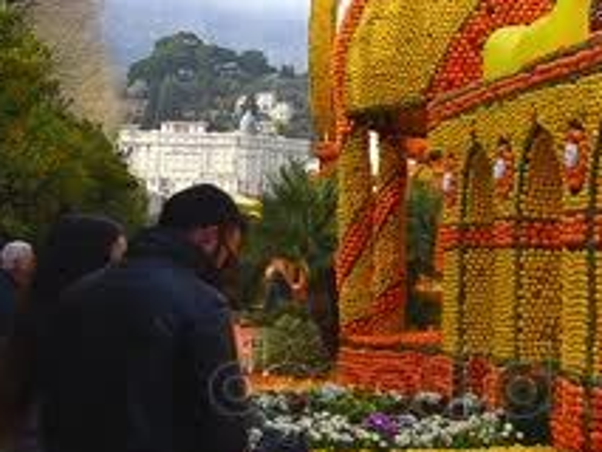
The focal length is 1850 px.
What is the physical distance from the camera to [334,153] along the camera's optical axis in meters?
24.2

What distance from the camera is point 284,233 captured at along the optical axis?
3119cm

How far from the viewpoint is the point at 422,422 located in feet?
54.4

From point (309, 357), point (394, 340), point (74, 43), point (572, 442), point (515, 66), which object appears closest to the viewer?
point (572, 442)

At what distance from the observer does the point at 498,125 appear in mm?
17703

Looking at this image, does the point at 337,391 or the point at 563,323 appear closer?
the point at 563,323

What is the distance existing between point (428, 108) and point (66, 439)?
16.7 meters

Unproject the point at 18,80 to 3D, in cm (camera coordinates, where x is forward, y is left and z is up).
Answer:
(2525, 377, 195)

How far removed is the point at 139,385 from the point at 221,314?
0.88 feet

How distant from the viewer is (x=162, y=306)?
14.7 ft

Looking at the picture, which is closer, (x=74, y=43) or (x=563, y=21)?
(x=563, y=21)

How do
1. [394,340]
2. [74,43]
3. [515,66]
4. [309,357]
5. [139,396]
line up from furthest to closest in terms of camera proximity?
1. [74,43]
2. [309,357]
3. [394,340]
4. [515,66]
5. [139,396]

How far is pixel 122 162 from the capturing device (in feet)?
169

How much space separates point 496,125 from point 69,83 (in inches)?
1018

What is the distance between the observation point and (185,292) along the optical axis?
4542 millimetres

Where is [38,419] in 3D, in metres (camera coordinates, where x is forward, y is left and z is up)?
(5.14, 0.71, -0.53)

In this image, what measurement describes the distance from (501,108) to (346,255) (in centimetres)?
599

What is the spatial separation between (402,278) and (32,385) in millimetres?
18044

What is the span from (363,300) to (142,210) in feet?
132

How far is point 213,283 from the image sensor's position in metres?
4.84

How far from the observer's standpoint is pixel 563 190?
1622 cm

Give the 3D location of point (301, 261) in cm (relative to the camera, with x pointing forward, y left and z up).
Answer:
(3142, -1, -60)
